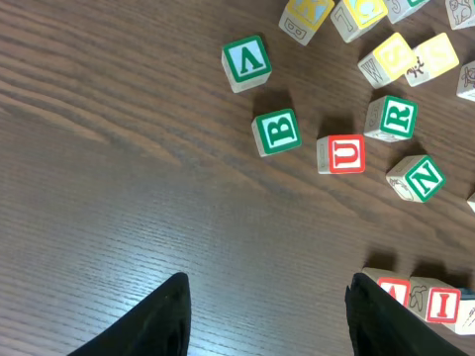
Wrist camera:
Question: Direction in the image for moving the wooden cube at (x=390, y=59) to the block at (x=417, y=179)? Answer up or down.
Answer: down

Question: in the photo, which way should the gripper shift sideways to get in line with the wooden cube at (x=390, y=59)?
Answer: right

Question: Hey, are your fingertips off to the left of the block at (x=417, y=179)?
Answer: yes

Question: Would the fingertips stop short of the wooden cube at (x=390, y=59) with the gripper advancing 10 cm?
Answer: yes

